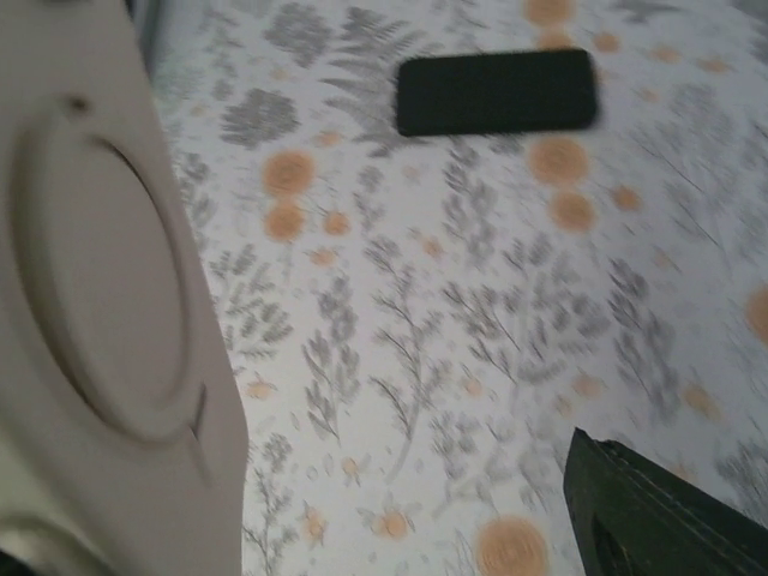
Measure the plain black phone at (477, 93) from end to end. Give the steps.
Physical size: about 14.5 cm
Opposite edges: (396, 98), (594, 88)
Size in pixels = sqrt((594 - 396)^2 + (98 - 88)^2) = 198 px
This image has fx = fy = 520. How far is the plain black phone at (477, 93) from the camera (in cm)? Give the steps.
Depth = focal length * physical size / size in pixels = 520 * 14.5 / 198 = 38.1 cm
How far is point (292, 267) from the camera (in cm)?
35.8
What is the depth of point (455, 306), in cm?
33.7
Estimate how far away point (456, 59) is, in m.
0.396
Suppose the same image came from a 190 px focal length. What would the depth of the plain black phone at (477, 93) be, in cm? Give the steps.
Depth = focal length * physical size / size in pixels = 190 * 14.5 / 198 = 13.9 cm
